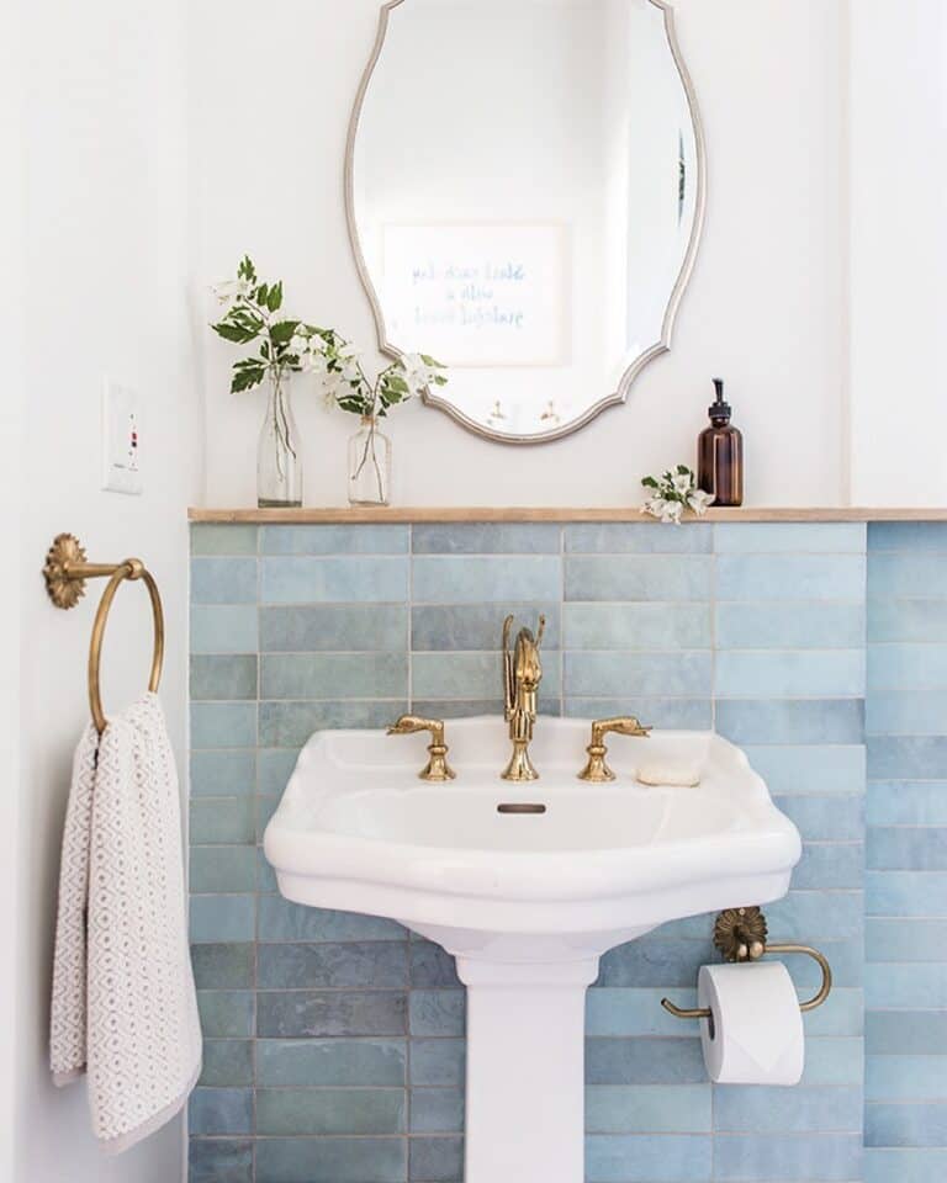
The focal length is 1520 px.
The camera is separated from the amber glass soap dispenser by 203 centimetres.
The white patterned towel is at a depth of 155 centimetres.
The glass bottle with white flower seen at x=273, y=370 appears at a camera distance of 203 centimetres.
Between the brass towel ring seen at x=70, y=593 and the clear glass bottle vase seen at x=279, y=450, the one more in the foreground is the brass towel ring.
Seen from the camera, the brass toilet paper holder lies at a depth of 195 centimetres.
